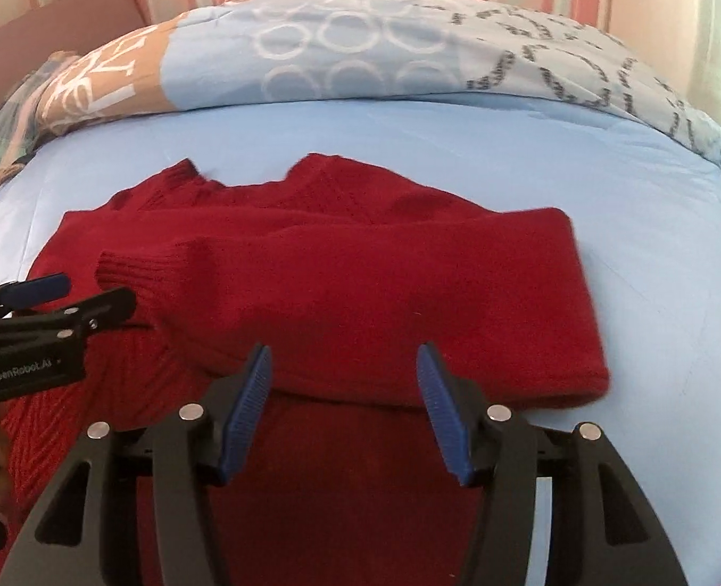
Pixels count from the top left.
[request] Depth to the spot at pixel (400, 359), please. (in mm) A rough figure will do.
[reply] About 143 mm
[request] what is distance between the spot at pixel (596, 133) and the spot at pixel (400, 359)
(in mm) A rough figure will do.
[reply] About 489 mm
[request] How far is the spot at pixel (439, 254) from me, looking through this camera? (in mm) A rough figure will do.
[reply] About 164 mm
[request] Camera distance of the spot at pixel (170, 351)? (in mm) A rough figure will do.
[reply] About 174 mm
[request] How much greater is the camera distance to the spot at pixel (596, 133) than to the spot at pixel (549, 375)? (in mm) A rough figure will do.
[reply] About 234 mm
